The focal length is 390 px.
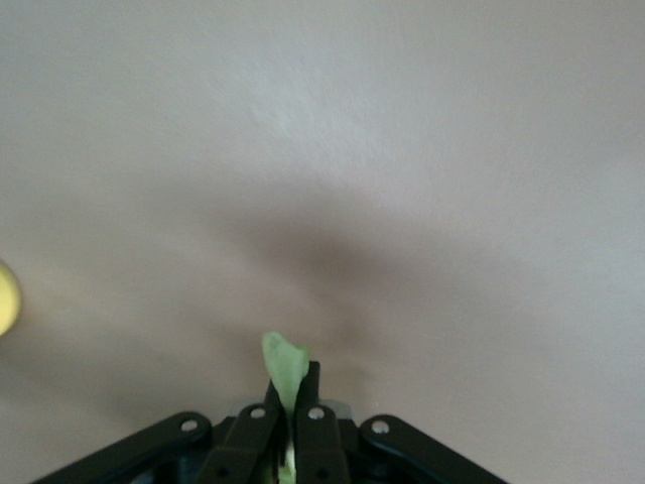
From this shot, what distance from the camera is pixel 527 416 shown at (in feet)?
0.866

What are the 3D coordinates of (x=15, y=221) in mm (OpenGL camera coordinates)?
(-194, 14, -242)

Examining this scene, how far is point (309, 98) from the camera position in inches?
8.98

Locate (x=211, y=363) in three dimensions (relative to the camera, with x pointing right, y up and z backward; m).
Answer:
(-0.075, -0.079, -0.258)

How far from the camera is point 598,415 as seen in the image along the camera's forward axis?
26.4 centimetres

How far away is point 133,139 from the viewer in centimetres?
23.3

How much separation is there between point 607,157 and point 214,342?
27.0 centimetres

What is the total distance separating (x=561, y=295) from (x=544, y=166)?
8.4cm

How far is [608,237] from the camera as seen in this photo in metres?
0.242

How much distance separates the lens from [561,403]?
0.262 meters

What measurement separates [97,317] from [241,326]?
9.5 cm

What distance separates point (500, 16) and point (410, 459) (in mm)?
234

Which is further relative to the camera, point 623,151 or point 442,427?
point 442,427

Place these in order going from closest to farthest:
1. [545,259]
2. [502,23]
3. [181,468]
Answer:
[181,468] → [502,23] → [545,259]

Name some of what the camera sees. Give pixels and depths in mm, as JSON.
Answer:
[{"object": "lettuce leaf", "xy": [286, 368], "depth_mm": 145}]

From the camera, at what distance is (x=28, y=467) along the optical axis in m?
0.273

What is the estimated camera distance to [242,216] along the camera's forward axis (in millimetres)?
241

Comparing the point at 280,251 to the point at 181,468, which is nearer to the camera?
the point at 181,468
